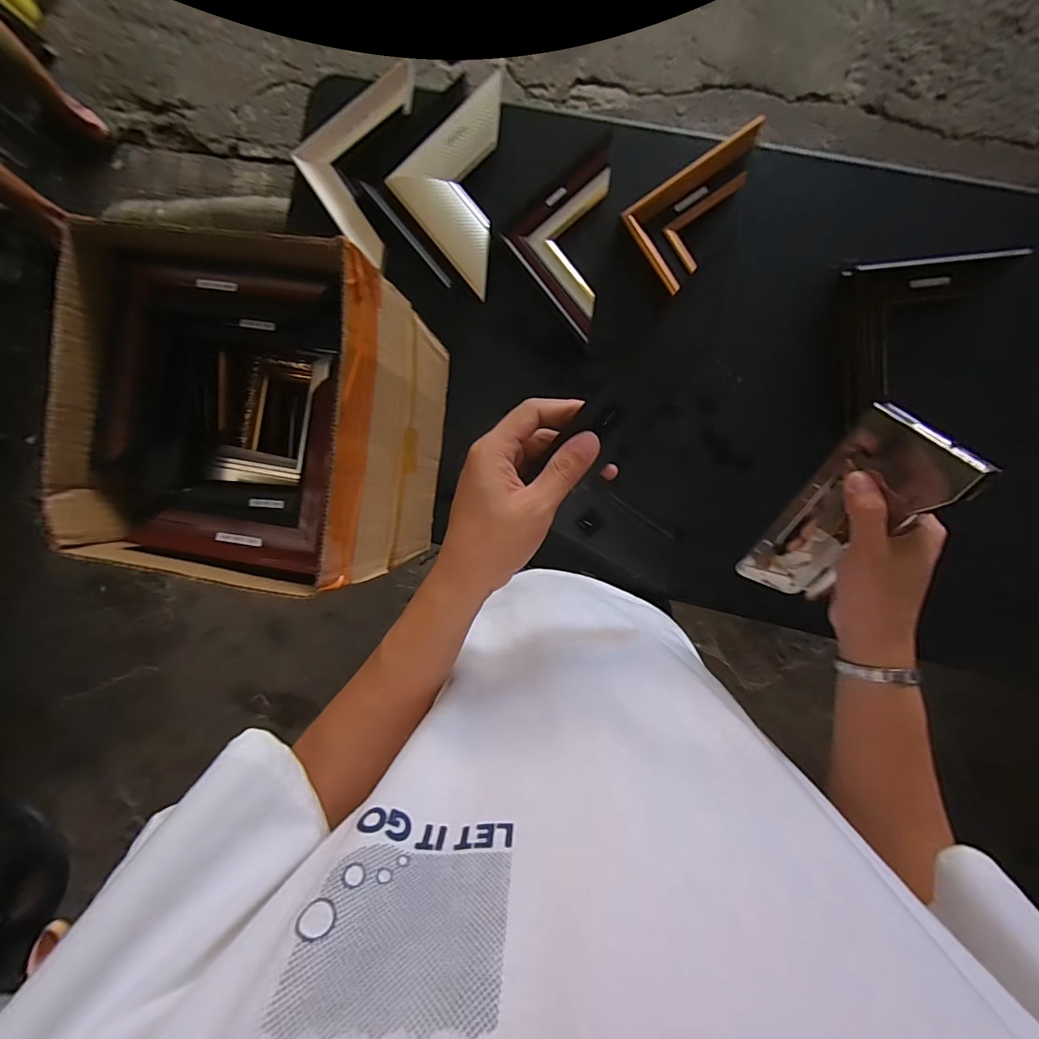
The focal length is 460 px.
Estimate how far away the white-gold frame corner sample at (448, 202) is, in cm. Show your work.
Edge pixels: (499, 68), (480, 300)
True size ≈ 30.5 cm
Size in the image = √((499 − 480)² + (300 − 68)²) = 233 px
Depth = focal length × true size / size in the image = 460 × 30.5 / 233 = 60.2 cm
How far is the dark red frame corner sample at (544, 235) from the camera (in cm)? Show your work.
Edge pixels: (607, 133), (581, 342)
True size ≈ 27.7 cm
Size in the image = √((607 − 581)² + (342 − 133)²) = 211 px
Depth = focal length × true size / size in the image = 460 × 27.7 / 211 = 60.4 cm
